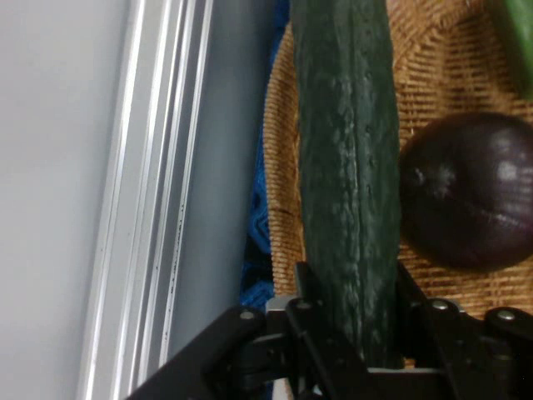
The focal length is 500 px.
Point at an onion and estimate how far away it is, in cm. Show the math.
Pixel: (467, 167)
Endpoints: (466, 113), (466, 268)
Apparent size = 268 − 113 = 155 px
True size ≈ 7.4 cm
Depth = focal length × true size / apparent size = 500 × 7.4 / 155 = 23.9 cm
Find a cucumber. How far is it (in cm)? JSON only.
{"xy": [343, 46], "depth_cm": 15.7}
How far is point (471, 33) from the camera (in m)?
0.290
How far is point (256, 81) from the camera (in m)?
0.675
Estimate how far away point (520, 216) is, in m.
0.225
